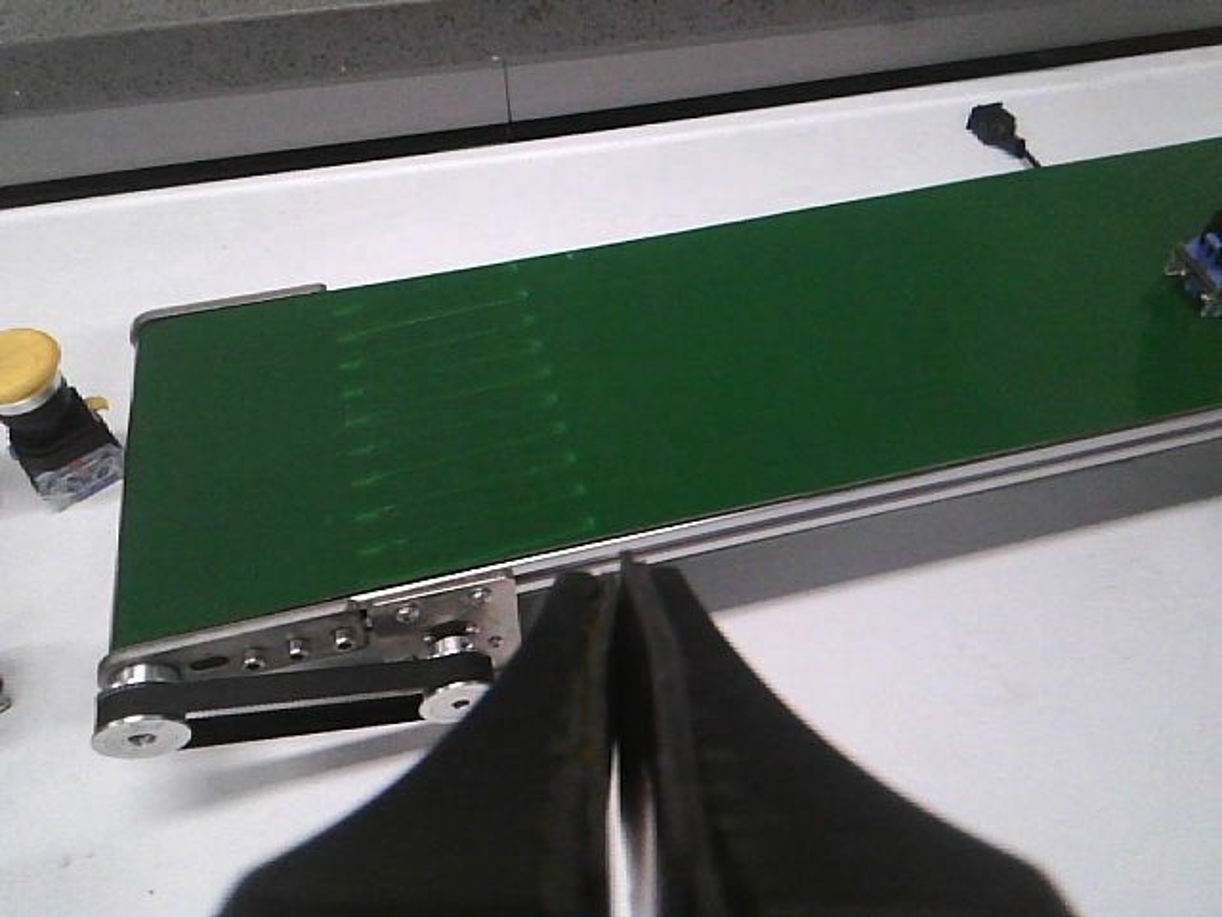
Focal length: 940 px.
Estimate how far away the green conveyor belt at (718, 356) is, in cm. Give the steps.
Real span ≈ 43.4 cm
Edges: (127, 486), (1163, 259)
Apparent span = √((1163 − 127)² + (486 − 259)²) = 1061 px
Distance from the camera = focal length × real span / apparent span = 940 × 43.4 / 1061 = 38.5 cm
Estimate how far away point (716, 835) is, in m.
0.059
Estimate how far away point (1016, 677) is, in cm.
37.0
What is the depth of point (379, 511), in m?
0.334
